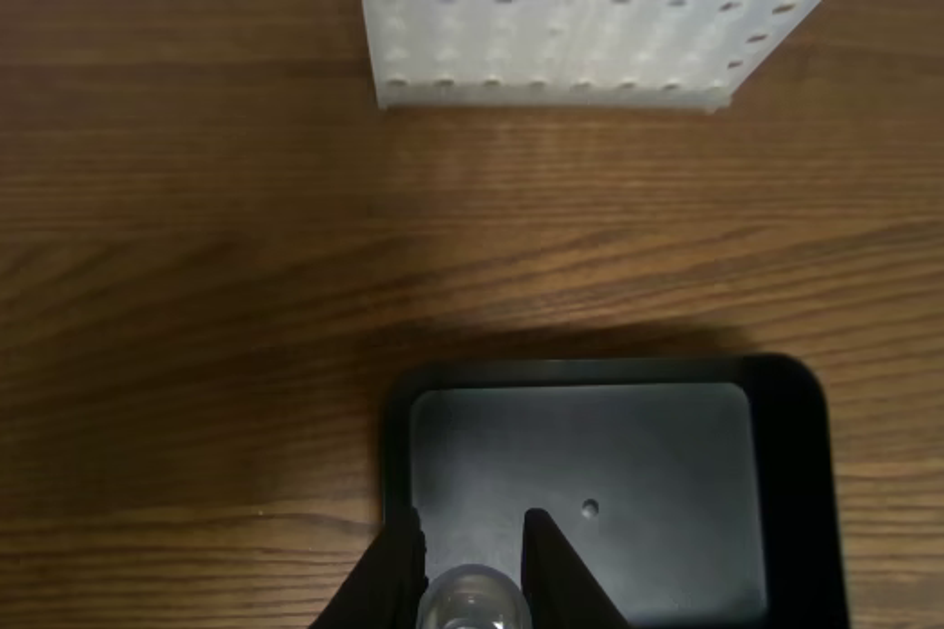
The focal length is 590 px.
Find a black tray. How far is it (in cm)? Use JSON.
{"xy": [666, 450], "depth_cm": 27.5}
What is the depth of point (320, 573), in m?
0.257
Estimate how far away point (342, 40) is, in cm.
29.8
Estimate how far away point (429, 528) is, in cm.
25.9
